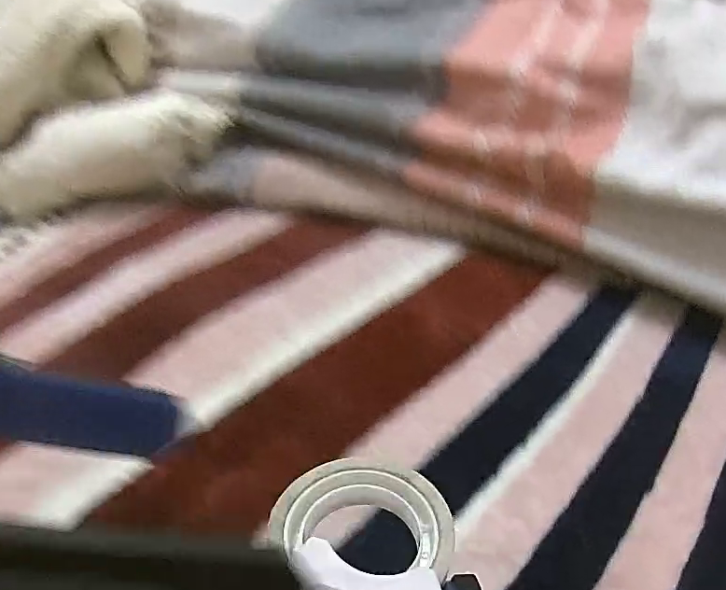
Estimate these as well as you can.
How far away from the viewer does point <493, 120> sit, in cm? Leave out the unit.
45.0
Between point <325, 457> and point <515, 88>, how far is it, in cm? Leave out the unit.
33.4
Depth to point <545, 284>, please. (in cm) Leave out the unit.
42.7
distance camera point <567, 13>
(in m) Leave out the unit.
0.489
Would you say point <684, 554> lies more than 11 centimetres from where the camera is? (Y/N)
Y
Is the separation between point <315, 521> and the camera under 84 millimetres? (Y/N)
N
